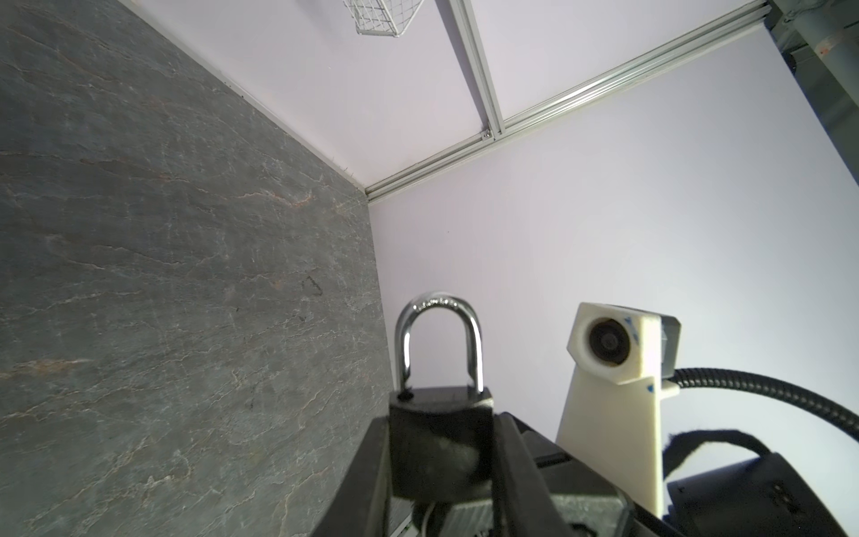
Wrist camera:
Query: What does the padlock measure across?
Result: approx. 31 mm
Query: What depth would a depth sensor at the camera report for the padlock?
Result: approx. 86 mm
